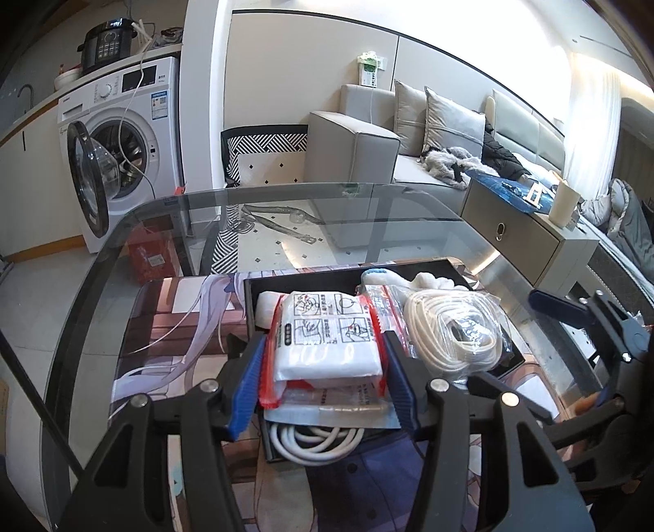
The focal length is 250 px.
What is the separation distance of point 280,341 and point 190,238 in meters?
0.304

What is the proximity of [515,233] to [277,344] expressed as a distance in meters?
0.813

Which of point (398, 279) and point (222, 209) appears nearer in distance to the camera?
point (398, 279)

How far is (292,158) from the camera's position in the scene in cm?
147.0

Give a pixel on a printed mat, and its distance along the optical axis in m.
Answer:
(176,327), 0.210 m

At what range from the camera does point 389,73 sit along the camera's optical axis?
3.937ft

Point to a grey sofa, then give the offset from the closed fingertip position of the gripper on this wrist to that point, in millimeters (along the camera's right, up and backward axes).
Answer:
(368, 143), offset (149, 481, -653)

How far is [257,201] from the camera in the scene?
45.6 centimetres

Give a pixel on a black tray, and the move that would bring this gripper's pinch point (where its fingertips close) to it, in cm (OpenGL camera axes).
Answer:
(302,282), offset (-1.6, 2.8, -4.4)

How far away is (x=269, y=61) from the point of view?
1032mm

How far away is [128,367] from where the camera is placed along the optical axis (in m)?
0.166

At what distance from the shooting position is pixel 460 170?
100.3 centimetres

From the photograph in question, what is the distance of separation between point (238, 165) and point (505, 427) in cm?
162.9

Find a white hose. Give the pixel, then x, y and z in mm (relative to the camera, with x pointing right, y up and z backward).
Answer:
[314,441], at (-4, -72, -89)

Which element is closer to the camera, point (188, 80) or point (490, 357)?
point (490, 357)

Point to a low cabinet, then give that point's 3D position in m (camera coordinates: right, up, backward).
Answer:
(519, 233), at (0.601, 0.119, -0.599)

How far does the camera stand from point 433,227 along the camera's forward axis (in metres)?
0.434

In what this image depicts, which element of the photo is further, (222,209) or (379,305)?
(222,209)

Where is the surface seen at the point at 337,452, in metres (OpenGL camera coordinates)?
(0.005, -0.074, -0.083)

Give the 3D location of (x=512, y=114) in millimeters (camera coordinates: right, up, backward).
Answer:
(1598, 1343, -1369)

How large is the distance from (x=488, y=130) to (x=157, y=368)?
7.317 ft

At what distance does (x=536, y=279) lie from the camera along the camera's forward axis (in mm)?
558
